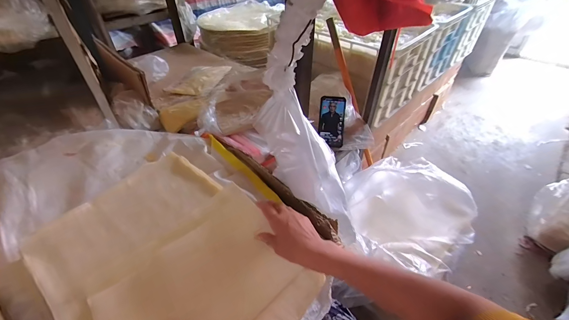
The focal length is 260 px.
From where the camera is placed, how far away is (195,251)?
47.7cm

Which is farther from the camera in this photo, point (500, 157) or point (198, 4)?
point (198, 4)

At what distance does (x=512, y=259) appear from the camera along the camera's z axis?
107.9 cm

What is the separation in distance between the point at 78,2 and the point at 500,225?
201.4cm

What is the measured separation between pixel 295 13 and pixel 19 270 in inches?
25.71

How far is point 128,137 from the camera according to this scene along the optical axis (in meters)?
0.766

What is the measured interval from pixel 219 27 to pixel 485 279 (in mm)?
1665

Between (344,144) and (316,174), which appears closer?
(316,174)

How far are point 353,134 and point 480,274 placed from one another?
0.811 metres

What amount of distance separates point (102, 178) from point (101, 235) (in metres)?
0.193

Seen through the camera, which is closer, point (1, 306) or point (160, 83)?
point (1, 306)

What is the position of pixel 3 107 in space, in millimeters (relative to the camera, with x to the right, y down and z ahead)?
(-930, -173, 852)

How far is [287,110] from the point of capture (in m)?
0.408

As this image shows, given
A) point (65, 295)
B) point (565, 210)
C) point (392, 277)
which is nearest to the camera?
point (392, 277)

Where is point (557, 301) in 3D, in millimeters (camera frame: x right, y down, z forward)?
(1074, 557, 1012)

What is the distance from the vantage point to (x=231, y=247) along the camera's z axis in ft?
1.558

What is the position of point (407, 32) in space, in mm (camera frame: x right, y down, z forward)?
(485, -502, 1018)

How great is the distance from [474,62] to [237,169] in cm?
235.5

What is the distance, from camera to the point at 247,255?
0.461 metres

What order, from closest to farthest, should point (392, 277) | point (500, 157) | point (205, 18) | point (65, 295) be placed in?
1. point (392, 277)
2. point (65, 295)
3. point (205, 18)
4. point (500, 157)

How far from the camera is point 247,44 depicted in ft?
4.239

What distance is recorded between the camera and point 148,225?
1.724 feet

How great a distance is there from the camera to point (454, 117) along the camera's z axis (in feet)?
6.171
